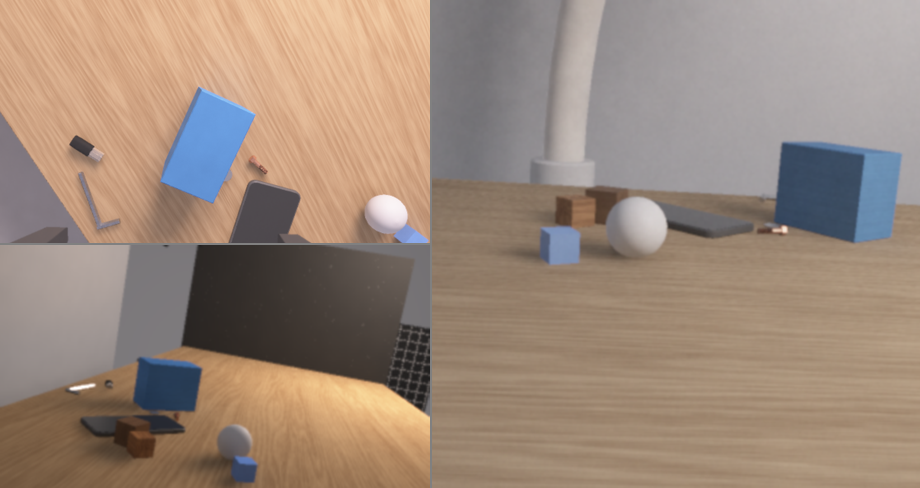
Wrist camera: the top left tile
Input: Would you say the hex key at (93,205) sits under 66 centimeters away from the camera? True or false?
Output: True
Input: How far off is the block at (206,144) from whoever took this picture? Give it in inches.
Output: 13.8 inches
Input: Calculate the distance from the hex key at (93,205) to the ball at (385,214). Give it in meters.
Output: 0.366 meters
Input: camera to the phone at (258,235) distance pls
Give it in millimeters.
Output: 453 millimeters
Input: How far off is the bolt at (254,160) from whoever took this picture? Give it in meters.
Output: 0.436 meters
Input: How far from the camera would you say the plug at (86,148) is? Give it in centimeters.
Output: 41.3 centimeters
